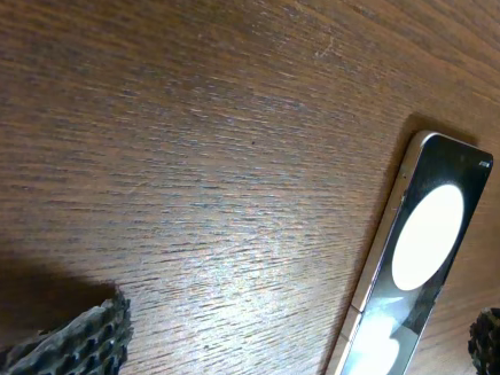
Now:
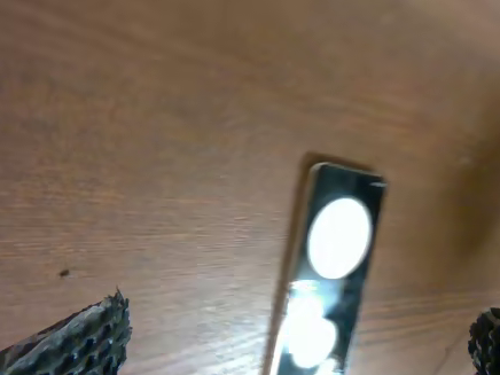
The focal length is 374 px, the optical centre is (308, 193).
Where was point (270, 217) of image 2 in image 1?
[350, 211]
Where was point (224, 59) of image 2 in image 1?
out of view
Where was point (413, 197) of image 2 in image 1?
out of view
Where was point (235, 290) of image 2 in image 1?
[291, 317]
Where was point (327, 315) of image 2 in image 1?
[394, 333]
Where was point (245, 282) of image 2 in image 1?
[305, 304]
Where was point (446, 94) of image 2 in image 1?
out of view
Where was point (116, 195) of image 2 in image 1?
[113, 185]
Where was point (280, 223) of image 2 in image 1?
[361, 218]
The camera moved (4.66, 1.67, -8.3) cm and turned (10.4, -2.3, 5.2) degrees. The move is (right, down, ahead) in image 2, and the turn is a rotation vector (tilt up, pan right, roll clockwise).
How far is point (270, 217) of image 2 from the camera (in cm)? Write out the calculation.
Same point in image 1: (350, 211)
Lens distortion: small
Without the rotation = (350, 211) rotated by (-10.4, 2.3, -5.2) degrees = (371, 276)
Disparity in x = 371 - 270 = 101 px
Pixels from centre = 371 - 308 = 63 px
Depth = (focal length * move right - pixels from centre * move ahead) / disparity = (374 * 4.66 - 63 * (-8.3)) / 101 = (1742.84 - (-522.9)) / 101 = 2265.74 / 101 = 22.4 cm
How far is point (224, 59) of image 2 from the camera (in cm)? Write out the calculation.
Same point in image 1: out of view, so can't triangulate
Depth ~ 19.0 cm
